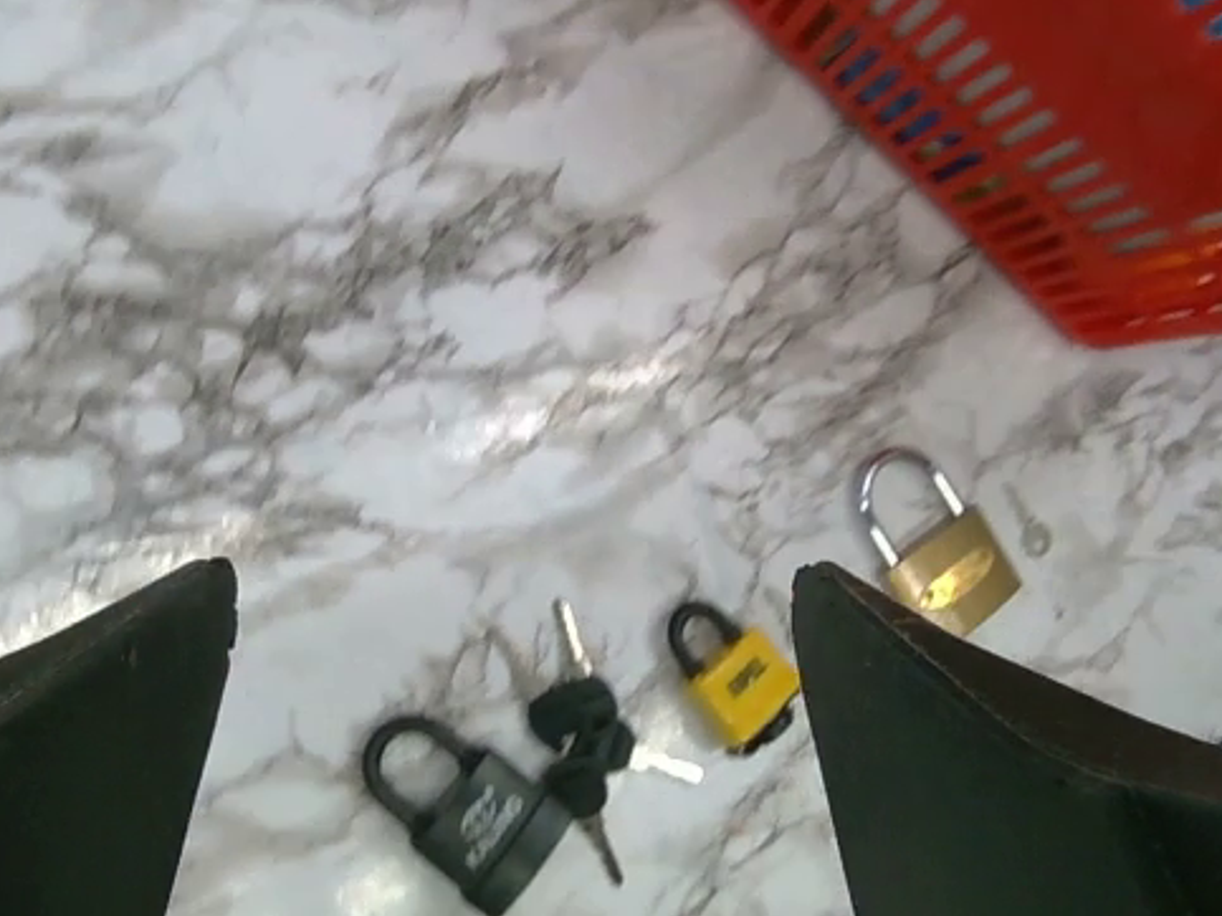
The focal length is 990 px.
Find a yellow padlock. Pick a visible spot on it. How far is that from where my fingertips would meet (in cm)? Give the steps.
Where the fingertips would meet: at (510, 577), depth ≈ 14.9 cm
Yellow padlock: at (745, 687), depth ≈ 44.8 cm
Ahead = object depth - fingertip depth = 44.8 - 14.9 = 29.9 cm
Right of the fingertips ≈ 9.3 cm
Down from the fingertips ≈ 8.7 cm
Distance = sqrt(ahead^2 + right^2 + down^2) = sqrt(29.9^2 + 9.3^2 + 8.7^2) = 32.5 cm
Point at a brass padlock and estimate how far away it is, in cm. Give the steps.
Position in the image: (955, 573)
Edge pixels: (867, 461), (986, 619)
Apparent span = sqrt((986 - 867)^2 + (619 - 461)^2) = 198 px
Real span ≈ 10.0 cm
Depth = focal length * real span / apparent span = 990 * 10.0 / 198 = 50.0 cm
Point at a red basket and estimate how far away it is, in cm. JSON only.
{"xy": [1071, 24], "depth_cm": 39.5}
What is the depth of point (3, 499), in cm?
40.0
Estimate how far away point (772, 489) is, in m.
0.497
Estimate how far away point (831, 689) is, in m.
0.127
